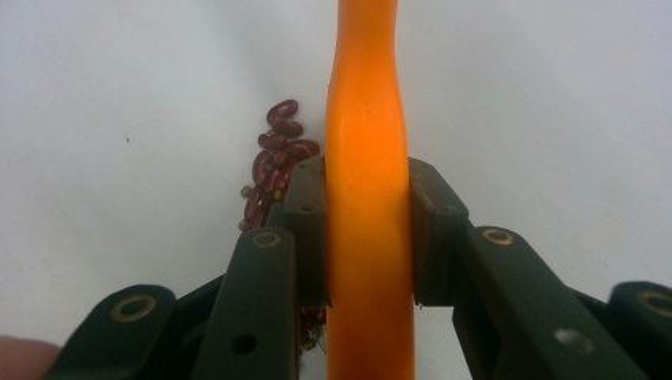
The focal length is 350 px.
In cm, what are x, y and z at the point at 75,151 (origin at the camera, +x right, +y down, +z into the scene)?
(-11.7, -1.7, 15.4)

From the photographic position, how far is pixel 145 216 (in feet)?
0.505

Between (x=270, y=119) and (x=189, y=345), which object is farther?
(x=270, y=119)

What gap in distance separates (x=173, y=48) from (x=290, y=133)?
0.228 ft

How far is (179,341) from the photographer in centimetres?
6.2

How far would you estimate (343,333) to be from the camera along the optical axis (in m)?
0.080

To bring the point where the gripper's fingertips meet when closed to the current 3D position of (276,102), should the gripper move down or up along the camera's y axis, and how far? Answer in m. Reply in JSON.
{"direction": "up", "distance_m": 0.048}

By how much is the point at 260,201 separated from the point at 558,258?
148mm

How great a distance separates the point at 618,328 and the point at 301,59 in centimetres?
15.5

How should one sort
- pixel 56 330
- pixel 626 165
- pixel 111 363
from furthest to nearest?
pixel 626 165 > pixel 56 330 > pixel 111 363

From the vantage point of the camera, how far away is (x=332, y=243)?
0.084 meters

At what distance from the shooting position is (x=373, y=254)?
82 millimetres

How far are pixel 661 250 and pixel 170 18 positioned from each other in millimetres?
272

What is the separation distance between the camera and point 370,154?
7.7cm

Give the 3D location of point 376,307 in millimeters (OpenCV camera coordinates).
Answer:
(10, 28, 81)

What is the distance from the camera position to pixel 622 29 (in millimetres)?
187

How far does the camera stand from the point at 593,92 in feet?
0.595

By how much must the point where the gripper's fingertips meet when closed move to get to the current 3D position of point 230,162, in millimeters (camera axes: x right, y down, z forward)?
(-57, -19, 48)

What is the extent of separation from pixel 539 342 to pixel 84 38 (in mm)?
206

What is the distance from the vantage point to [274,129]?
163mm

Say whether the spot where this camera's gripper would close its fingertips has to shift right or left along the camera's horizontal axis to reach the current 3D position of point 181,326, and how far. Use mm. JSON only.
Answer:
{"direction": "left", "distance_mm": 37}

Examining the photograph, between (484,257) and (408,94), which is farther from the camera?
(408,94)

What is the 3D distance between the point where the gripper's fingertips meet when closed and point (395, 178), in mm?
34

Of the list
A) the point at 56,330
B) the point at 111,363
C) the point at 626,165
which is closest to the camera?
the point at 111,363

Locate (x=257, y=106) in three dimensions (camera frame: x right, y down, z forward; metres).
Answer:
(-0.037, -0.039, 0.164)

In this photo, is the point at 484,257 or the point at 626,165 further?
the point at 626,165

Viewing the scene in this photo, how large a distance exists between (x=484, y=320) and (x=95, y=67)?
0.187 meters
